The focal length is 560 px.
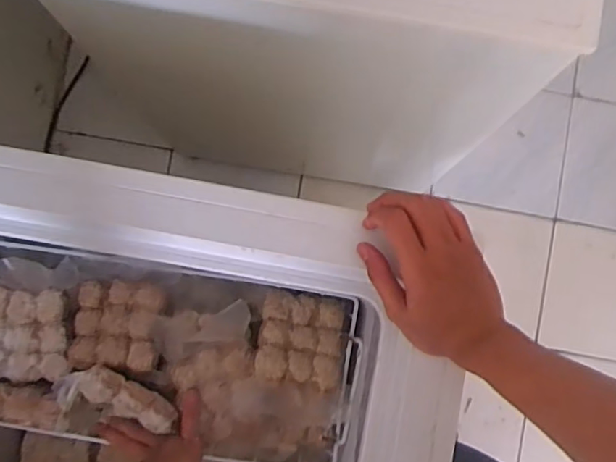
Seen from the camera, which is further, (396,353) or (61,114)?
(61,114)

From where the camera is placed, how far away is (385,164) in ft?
3.753

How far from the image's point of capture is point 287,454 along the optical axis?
0.790 meters

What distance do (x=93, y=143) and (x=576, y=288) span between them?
1.193 m

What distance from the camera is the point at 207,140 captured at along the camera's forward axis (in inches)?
50.31

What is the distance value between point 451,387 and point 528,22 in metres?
0.340

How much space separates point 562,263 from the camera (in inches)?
50.97

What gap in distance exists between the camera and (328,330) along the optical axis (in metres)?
0.727

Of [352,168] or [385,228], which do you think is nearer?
[385,228]

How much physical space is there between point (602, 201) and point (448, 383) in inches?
40.24

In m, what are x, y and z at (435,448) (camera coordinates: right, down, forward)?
(0.111, 0.189, 0.477)

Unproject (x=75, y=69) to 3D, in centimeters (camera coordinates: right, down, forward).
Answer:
(-52.6, -36.6, 132.3)

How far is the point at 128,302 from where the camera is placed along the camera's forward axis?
2.407ft

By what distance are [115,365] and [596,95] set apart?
1.240 metres

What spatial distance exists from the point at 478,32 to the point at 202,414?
1.764ft

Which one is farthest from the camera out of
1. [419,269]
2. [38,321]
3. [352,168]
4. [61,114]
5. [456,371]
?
[61,114]

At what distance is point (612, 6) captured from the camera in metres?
1.381

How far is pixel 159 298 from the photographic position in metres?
0.738

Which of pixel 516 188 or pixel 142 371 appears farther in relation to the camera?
pixel 516 188

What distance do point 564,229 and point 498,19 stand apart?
3.002 ft

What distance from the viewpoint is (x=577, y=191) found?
4.288 feet

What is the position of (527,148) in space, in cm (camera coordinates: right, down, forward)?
(52.4, -19.5, 133.3)

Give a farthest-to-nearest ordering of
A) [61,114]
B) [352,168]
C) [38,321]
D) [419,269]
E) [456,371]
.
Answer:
[61,114] > [352,168] > [38,321] > [456,371] > [419,269]
